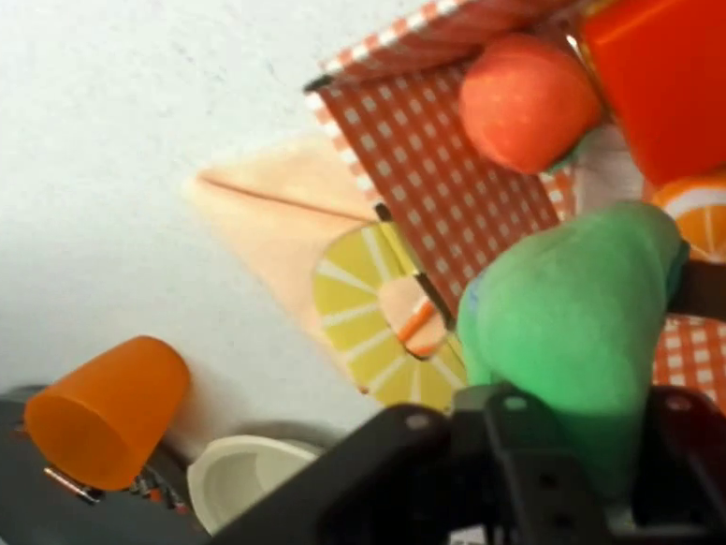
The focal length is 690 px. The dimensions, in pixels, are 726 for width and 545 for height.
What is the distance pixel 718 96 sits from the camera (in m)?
0.221

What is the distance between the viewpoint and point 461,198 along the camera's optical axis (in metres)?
0.268

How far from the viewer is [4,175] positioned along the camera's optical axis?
0.456 m

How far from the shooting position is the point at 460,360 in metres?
0.267

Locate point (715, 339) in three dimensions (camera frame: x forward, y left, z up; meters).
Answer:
(0.259, -0.139, -0.026)

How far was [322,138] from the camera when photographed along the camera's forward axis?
1.144 ft

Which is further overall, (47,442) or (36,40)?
(47,442)

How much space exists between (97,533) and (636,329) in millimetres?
622

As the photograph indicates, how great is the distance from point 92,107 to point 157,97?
0.150 feet

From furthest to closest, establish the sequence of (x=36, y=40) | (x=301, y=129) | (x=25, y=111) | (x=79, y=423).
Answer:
1. (x=79, y=423)
2. (x=25, y=111)
3. (x=36, y=40)
4. (x=301, y=129)

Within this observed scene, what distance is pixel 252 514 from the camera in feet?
0.324

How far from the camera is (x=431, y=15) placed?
200 mm

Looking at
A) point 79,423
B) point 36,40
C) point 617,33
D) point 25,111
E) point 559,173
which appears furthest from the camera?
point 79,423

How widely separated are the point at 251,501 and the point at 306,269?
0.781 feet

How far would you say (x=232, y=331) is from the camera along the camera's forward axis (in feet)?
1.494

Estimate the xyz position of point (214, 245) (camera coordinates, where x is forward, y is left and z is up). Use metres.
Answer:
(0.422, 0.088, 0.016)

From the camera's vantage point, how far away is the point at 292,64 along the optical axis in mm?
341

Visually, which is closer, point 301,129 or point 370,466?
point 370,466

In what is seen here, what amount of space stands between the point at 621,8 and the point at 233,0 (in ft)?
0.637

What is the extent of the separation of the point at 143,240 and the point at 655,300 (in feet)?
1.186

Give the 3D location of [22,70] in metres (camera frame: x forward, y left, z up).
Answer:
(0.406, 0.189, 0.112)

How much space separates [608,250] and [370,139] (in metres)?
0.118

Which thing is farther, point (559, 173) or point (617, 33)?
point (559, 173)
